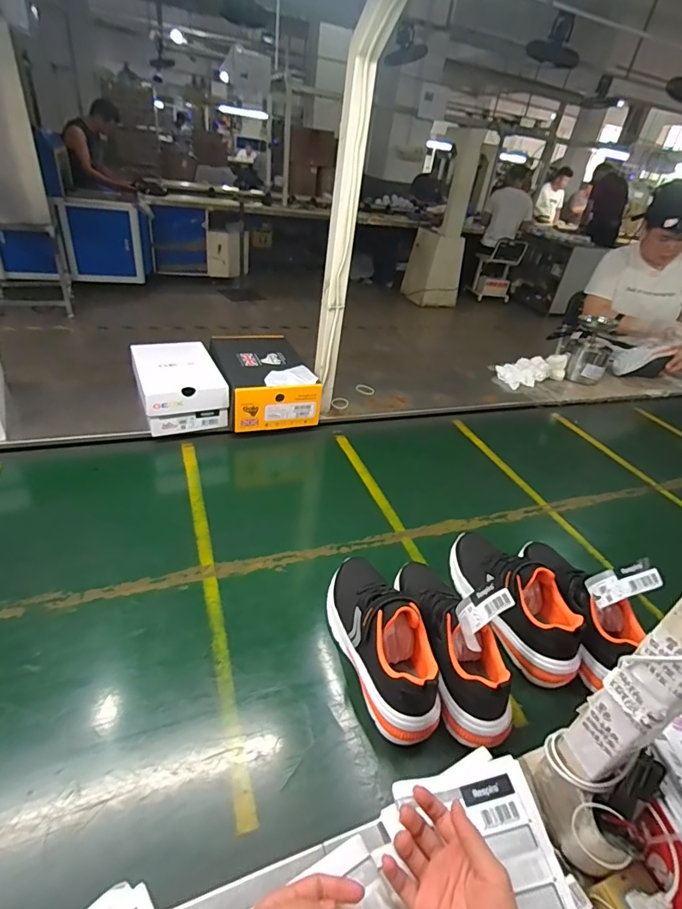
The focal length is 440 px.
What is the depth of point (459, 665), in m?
0.555
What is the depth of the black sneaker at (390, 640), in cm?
59.4
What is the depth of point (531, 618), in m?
0.630
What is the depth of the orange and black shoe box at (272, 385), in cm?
110.2
